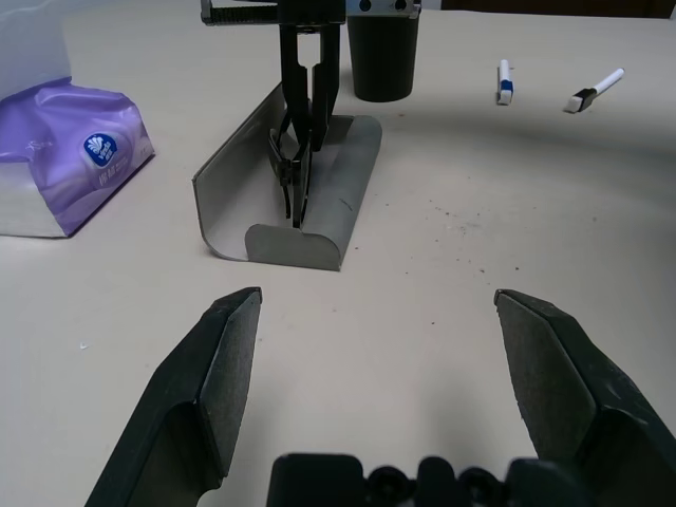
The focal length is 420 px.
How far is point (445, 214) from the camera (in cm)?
26.0
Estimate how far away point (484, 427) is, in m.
0.157
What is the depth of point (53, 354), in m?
0.199
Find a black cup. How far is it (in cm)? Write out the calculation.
Pixel: (382, 58)
Edges: (352, 59), (414, 59)
Apparent size = 414 - 352 = 62 px
Physical size ≈ 5.8 cm
Distance = focal length * physical size / apparent size = 420 * 5.8 / 62 = 39.3 cm
